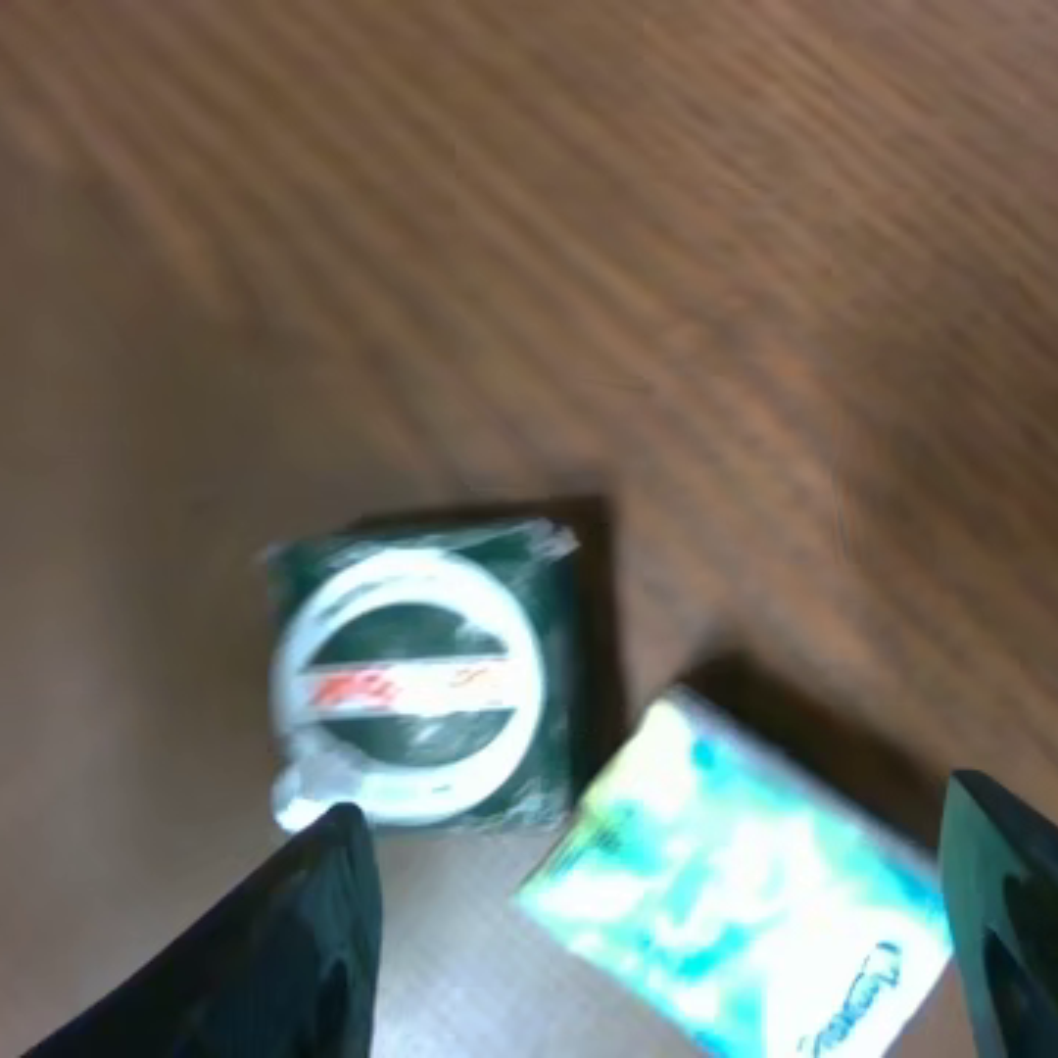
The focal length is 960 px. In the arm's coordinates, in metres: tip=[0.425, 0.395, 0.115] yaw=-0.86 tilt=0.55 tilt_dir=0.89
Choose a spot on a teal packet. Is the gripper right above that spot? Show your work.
Teal packet: at (724, 886)
Going straight down, the gripper lands at: (685, 760)
Offset right in the picture ≈ 0.007 m
Offset up in the picture ≈ -0.024 m
Picture right, in the arm's axes = (cos(yaw), sin(yaw)) = (cos(-0.86), sin(-0.86)) = (0.652, -0.758)
Picture up, in the arm's axes = (-sin(yaw), cos(yaw)) = (0.758, 0.652)
Move = offset right × picture right + offset up × picture up = 0.007 × (0.652, -0.758) + (-0.024) × (0.758, 0.652) = (-0.014, -0.021) m
Target = tip + move = (0.425, 0.395) + (-0.014, -0.021) = (0.411, 0.374) m
Distance to move = √((-0.014)² + (-0.021)²) = 0.025 m
Lined up (within 0.02 m)? 0.025 ≥ 0.02, so no
